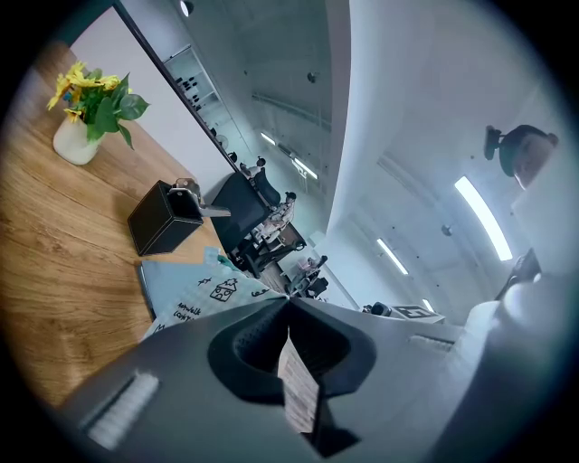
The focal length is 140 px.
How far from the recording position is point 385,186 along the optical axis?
270.1 centimetres

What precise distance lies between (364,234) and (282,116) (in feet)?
15.78

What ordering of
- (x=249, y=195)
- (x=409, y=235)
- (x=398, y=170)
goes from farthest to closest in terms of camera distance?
(x=409, y=235) > (x=398, y=170) > (x=249, y=195)

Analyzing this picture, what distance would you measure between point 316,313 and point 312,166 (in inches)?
194.50

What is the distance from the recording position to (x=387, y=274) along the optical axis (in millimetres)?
3705

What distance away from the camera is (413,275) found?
3.13m

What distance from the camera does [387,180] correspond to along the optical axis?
2.57 m

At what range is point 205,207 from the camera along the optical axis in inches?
9.80

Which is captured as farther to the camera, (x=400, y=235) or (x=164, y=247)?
(x=400, y=235)

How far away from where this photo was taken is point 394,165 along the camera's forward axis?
7.256 feet

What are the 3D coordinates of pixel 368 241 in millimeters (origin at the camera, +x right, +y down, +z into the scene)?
(2629, 413, 4170)

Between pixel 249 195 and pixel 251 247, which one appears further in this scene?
pixel 251 247

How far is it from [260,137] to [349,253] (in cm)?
591.0

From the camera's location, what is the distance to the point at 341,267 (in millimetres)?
4005

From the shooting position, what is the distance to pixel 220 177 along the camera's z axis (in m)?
0.81

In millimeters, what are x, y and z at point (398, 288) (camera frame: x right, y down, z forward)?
(3504, 1919, 3510)

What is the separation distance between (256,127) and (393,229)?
6.40 m

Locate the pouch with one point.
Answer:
(195, 294)
